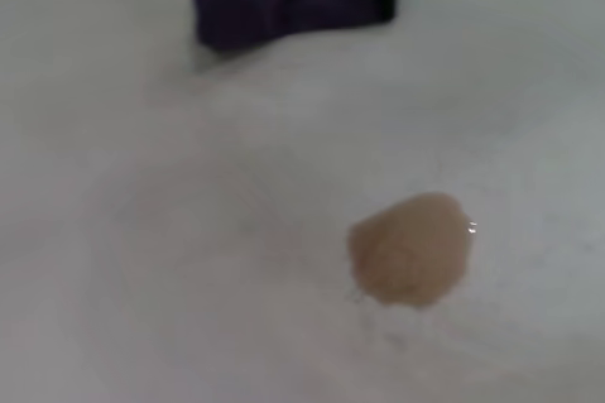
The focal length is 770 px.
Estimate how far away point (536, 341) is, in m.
0.368
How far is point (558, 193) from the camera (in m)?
0.392
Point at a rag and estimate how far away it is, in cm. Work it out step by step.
Location: (284, 17)
Opposite edges: (196, 24), (377, 24)
Span in pixels = 377 - 196 = 181 px
True span ≈ 10.8 cm
Distance = focal length · true span / span in pixels = 770 · 10.8 / 181 = 45.9 cm
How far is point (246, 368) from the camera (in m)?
0.396
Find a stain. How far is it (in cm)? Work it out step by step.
Location: (411, 248)
Opposite edges: (357, 281), (474, 225)
Span in pixels = √((474 - 357)² + (281 - 225)²) = 130 px
True span ≈ 6.7 cm
Distance = focal length · true span / span in pixels = 770 · 6.7 / 130 = 39.7 cm
